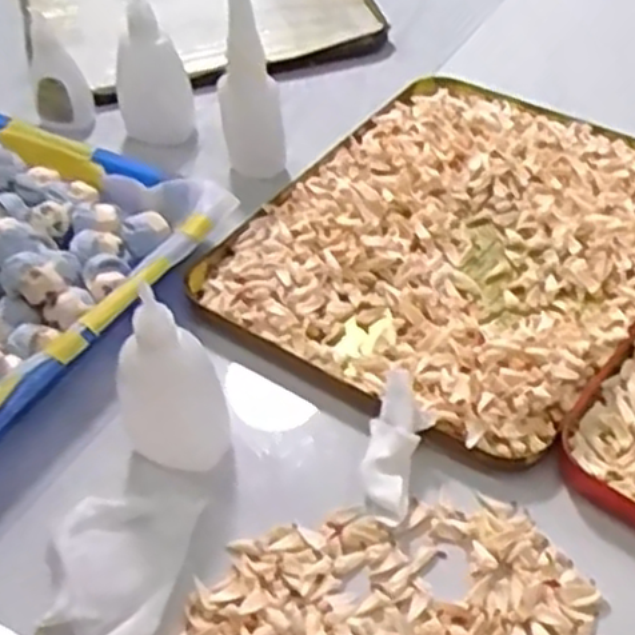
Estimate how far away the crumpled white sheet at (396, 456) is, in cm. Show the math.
Edge pixels: (408, 373), (372, 512)
Actual span ≈ 6.1 cm
Span in the image = √((408 - 372)² + (512 - 373)²) = 144 px
Focal length ≈ 920 px
Depth = focal length × actual span / span in the image = 920 × 6.1 / 144 = 39.0 cm
